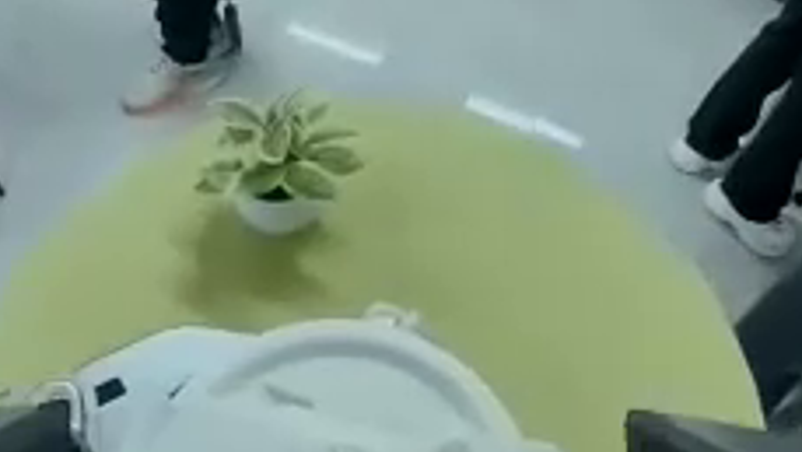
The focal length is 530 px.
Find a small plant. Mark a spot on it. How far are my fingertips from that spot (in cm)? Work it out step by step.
Where the fingertips would meet: at (314, 409), depth ≈ 10.7 cm
Small plant: at (281, 152), depth ≈ 28.6 cm
Forward = object depth - fingertip depth = 28.6 - 10.7 = 17.9 cm
Right of the fingertips ≈ -2.8 cm
Down from the fingertips ≈ -5.8 cm
Total distance = √(forward² + right² + down²) = √(17.9² + (-2.8)² + (-5.8)²) = 19.0 cm
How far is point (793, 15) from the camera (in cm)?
101.9
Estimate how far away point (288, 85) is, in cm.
144.5
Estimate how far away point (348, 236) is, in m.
0.34
